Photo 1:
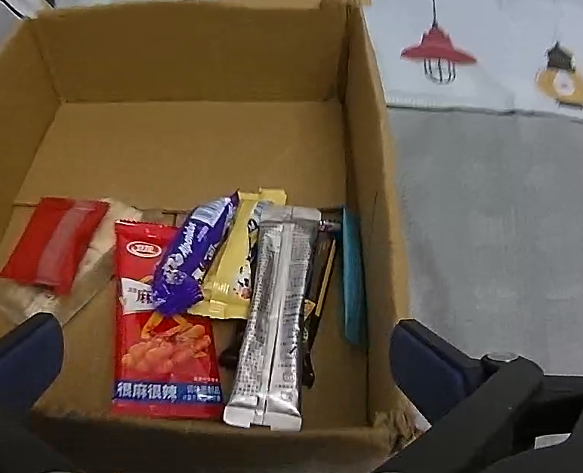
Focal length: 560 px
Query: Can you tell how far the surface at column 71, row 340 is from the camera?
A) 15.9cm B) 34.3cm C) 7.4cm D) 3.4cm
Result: B)
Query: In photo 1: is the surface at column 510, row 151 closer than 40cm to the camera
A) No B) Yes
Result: A)
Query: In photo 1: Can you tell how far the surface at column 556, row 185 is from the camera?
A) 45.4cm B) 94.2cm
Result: A)
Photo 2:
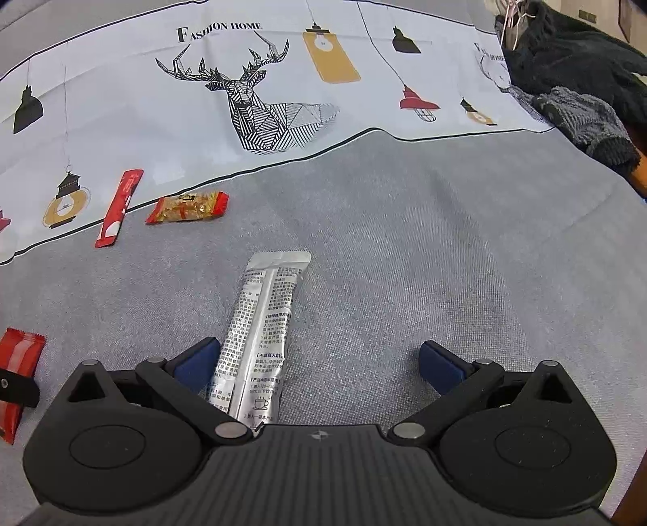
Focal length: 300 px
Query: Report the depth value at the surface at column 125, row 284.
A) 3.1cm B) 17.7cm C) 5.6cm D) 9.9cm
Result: B)
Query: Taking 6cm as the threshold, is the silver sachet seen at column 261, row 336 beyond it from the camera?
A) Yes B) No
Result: A)
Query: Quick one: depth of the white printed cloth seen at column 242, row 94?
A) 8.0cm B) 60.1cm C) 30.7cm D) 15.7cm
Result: C)
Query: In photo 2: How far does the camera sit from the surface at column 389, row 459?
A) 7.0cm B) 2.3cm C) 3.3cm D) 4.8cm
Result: D)
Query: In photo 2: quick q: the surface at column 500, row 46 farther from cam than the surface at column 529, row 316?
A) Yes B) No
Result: A)
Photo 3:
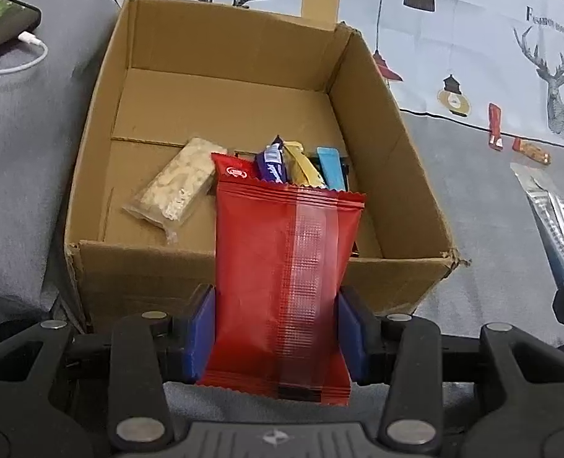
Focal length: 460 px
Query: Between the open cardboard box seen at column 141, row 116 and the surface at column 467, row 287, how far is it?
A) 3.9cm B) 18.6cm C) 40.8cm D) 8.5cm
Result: C)
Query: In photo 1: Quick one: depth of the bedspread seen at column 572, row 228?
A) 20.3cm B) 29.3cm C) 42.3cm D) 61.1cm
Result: C)
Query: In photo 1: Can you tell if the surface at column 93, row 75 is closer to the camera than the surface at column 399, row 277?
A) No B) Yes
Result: A)
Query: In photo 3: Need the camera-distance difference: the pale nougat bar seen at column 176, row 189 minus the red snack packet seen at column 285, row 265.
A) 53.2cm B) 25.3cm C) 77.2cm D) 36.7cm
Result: B)
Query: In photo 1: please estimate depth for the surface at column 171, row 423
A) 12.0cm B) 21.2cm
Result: B)
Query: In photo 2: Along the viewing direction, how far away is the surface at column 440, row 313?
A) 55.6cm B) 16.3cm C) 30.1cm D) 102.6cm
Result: B)
